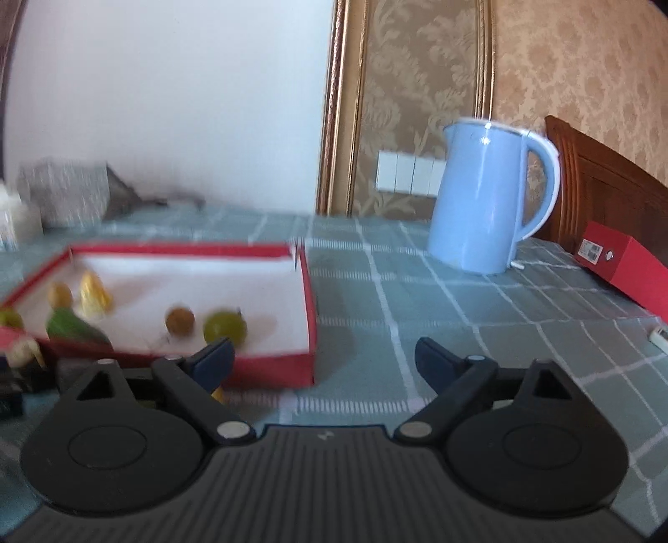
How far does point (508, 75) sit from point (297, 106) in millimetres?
603

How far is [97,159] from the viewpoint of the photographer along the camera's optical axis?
72.2 cm

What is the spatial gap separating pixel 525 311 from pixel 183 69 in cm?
91.8

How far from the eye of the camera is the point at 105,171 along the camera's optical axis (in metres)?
0.462

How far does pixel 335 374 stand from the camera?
23.1cm

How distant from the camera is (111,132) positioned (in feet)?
2.288

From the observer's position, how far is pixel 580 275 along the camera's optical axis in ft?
1.541

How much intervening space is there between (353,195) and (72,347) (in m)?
0.643

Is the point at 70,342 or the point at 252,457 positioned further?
the point at 70,342

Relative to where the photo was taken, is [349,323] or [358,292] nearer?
[349,323]

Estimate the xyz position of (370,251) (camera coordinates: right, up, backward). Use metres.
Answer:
(0.072, 0.020, -0.480)

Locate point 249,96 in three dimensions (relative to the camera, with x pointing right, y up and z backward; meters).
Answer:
(-0.191, 0.429, -0.697)

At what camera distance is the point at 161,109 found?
69.0 cm

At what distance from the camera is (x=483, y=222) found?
425mm

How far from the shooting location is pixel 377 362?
0.247 metres

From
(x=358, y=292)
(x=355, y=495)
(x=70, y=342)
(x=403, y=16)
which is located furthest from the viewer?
(x=403, y=16)

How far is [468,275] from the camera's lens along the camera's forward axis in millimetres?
433

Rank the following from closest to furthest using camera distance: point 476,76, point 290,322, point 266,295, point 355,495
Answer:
point 355,495
point 290,322
point 266,295
point 476,76

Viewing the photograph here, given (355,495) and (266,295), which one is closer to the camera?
(355,495)

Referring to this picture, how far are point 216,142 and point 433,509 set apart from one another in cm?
84.3

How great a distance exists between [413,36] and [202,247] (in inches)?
26.29

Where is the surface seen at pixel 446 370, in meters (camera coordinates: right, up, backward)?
(0.044, -0.038, -0.101)

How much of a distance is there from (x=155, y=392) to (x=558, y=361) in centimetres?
34.3
